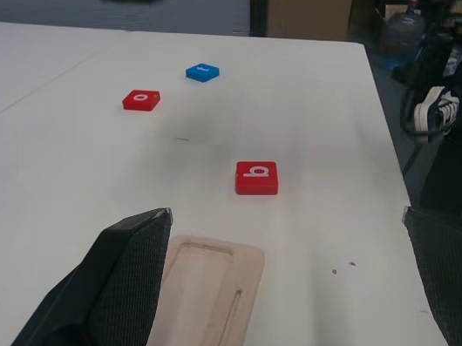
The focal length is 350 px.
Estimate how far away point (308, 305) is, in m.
0.188
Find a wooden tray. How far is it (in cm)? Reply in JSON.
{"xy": [211, 277], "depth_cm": 19.9}
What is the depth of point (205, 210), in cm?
24.9
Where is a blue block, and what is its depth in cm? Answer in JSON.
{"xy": [201, 72], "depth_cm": 44.5}
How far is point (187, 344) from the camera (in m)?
0.169
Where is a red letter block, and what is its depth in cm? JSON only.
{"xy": [255, 177], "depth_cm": 26.4}
